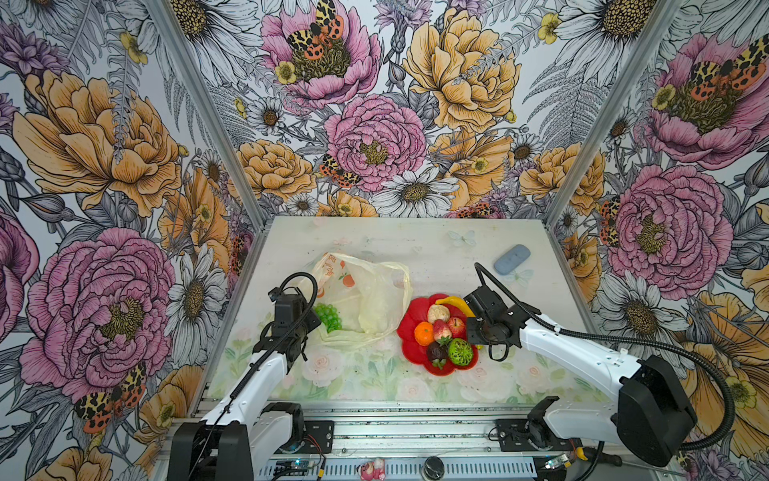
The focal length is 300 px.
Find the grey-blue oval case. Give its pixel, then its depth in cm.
(514, 257), 108.8 cm
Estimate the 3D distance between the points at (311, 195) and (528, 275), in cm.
85.8
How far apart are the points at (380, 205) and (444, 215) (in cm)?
27.2
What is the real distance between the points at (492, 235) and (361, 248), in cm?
52.2
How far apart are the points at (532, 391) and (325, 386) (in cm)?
56.3
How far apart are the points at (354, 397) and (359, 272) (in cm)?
34.0
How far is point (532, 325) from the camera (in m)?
0.574
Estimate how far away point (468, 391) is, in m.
0.831
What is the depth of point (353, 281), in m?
0.923
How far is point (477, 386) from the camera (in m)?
0.836
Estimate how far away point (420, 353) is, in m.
0.893
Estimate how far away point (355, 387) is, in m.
0.834
